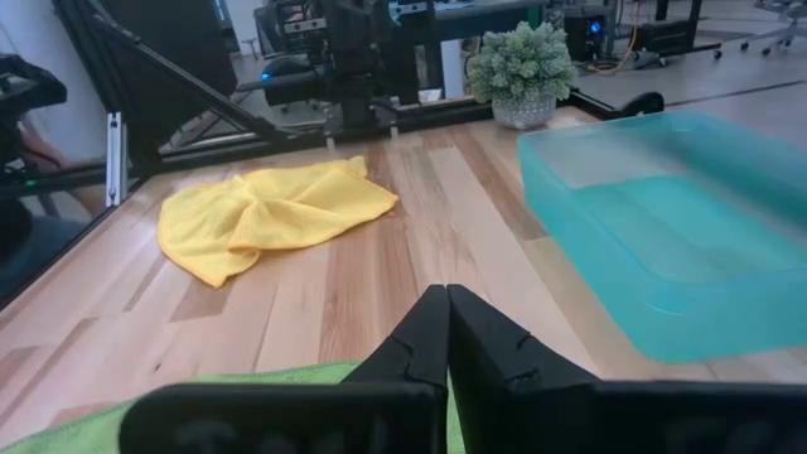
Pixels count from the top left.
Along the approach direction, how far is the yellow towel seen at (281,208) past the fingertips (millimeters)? roughly 320 mm
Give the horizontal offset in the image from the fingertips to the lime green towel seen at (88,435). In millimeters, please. left by 207 mm
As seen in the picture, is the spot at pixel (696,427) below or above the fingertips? below
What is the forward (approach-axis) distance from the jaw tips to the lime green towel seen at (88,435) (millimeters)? roughly 94 mm
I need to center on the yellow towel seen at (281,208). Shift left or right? left
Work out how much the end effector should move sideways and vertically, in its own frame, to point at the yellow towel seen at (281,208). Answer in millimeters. left by 143 mm; down by 77 mm
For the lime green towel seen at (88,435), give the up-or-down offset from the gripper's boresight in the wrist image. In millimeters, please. down by 153 mm
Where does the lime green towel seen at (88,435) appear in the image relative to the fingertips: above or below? below
